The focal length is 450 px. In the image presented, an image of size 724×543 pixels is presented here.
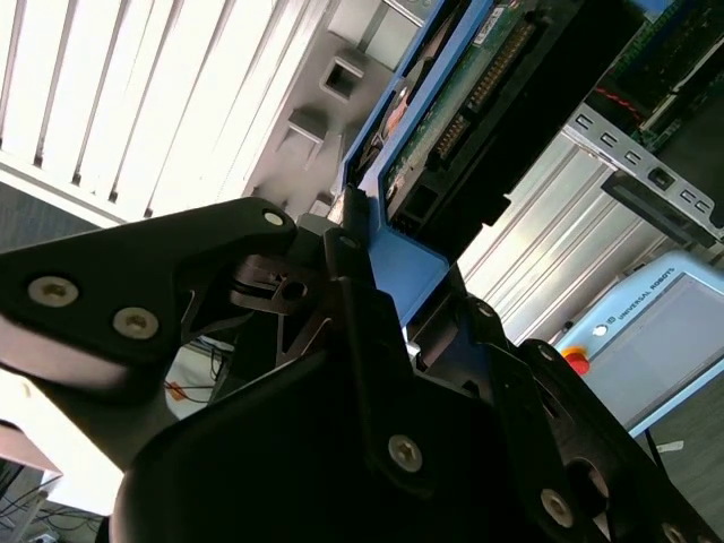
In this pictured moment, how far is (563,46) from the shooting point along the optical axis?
0.106 m

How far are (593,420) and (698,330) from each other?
1.879ft

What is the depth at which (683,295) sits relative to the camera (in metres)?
0.512

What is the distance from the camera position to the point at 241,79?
42.6 cm

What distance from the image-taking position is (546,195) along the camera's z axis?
484 mm

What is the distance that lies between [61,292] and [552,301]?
0.569 metres

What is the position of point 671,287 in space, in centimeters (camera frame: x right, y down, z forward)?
(35.3, 2.2, 50.4)

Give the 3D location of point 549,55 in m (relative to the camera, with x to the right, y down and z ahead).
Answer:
(0.045, -0.051, 0.107)

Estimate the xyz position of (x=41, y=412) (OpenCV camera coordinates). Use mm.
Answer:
(-47, 21, 66)

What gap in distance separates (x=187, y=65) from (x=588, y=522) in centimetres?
46.4

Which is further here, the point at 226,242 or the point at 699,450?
the point at 699,450

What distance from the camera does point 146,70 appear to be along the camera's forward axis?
42.1 cm

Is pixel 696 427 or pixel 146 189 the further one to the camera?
pixel 696 427

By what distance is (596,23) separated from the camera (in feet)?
0.338

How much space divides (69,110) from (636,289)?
62.8 centimetres

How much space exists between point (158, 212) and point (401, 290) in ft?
1.449

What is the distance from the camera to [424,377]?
90mm

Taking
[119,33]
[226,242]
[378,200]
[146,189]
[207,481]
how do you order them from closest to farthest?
[207,481] < [226,242] < [378,200] < [119,33] < [146,189]

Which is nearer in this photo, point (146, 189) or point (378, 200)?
point (378, 200)

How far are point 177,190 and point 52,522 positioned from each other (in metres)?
2.429

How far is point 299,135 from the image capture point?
440 millimetres

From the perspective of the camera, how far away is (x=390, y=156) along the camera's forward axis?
0.522ft

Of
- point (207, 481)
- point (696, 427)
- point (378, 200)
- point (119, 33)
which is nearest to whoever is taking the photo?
point (207, 481)
